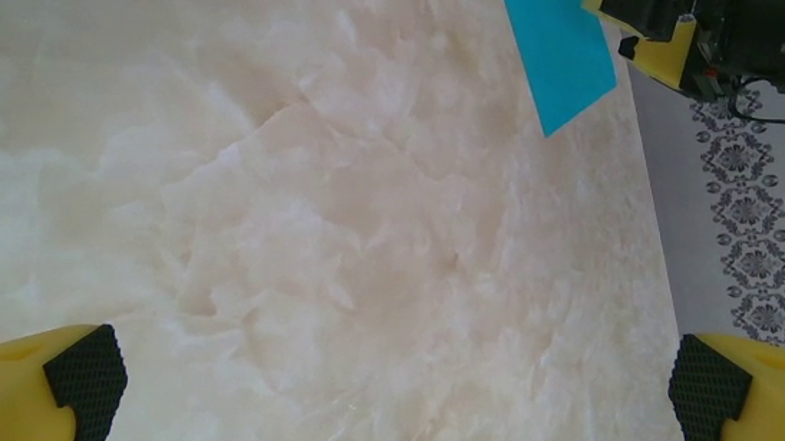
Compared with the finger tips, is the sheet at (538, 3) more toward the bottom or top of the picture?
The sheet at (538, 3) is closer to the top edge than the finger tips.
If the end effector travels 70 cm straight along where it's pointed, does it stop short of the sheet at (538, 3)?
no
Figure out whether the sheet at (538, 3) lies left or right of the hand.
The answer is right.
